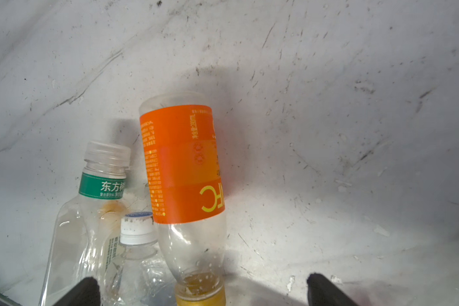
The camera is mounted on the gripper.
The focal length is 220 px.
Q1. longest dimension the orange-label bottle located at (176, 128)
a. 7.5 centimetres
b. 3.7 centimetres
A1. a.

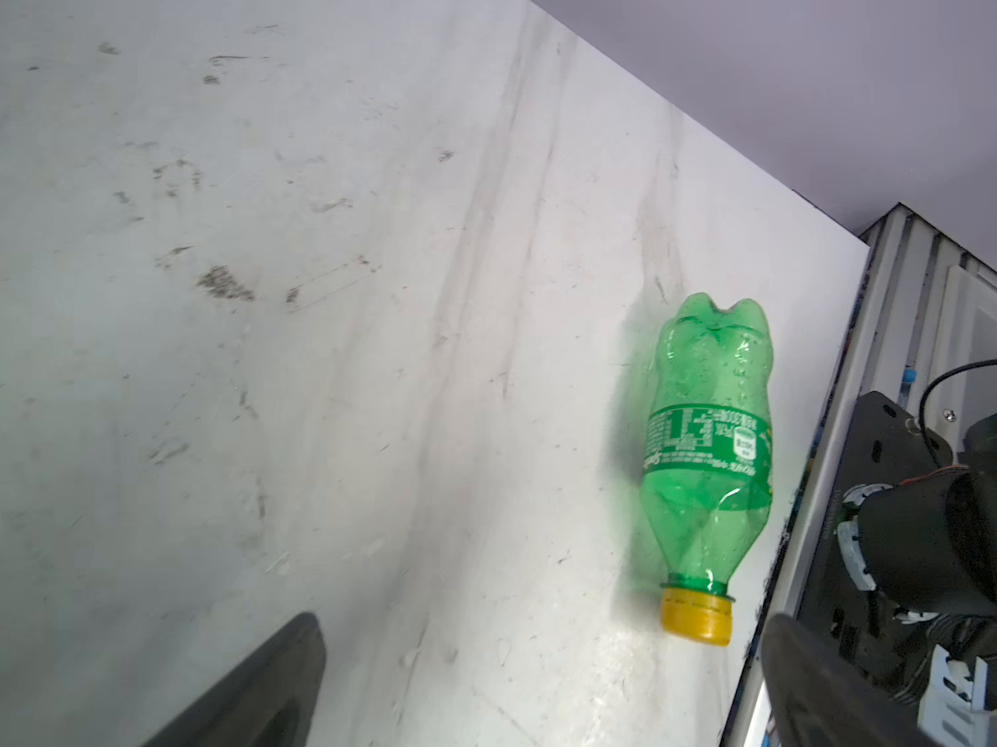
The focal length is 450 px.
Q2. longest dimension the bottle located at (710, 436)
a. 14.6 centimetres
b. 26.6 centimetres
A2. a.

